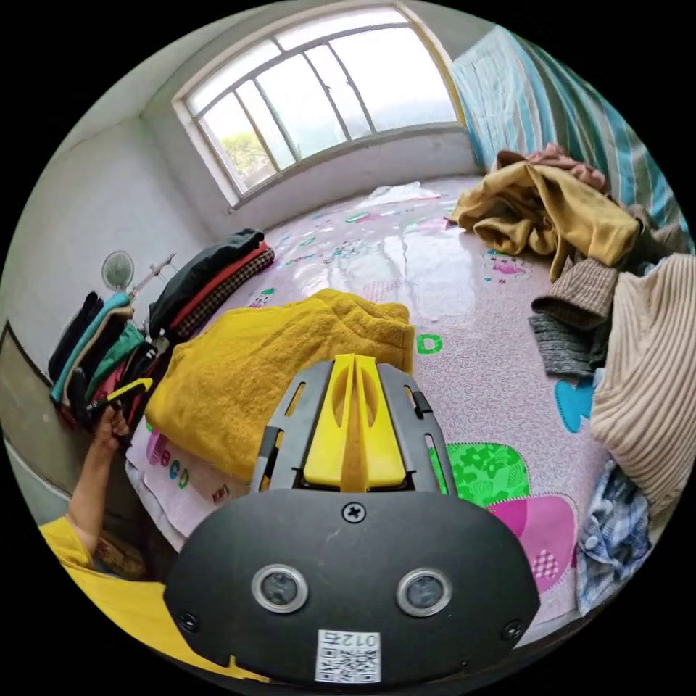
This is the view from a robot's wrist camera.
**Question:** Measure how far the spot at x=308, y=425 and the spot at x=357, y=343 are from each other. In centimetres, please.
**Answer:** 15.9 cm

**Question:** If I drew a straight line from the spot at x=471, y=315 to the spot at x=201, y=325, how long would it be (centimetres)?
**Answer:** 87.2 cm

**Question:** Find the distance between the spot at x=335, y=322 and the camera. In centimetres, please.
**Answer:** 25.6 cm

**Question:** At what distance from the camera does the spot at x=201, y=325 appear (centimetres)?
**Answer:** 67.7 cm

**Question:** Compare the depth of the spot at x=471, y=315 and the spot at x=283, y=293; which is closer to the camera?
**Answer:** The spot at x=471, y=315

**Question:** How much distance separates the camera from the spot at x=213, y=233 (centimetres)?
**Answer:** 192.0 cm

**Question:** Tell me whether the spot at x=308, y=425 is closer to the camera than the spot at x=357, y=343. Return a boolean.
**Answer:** True

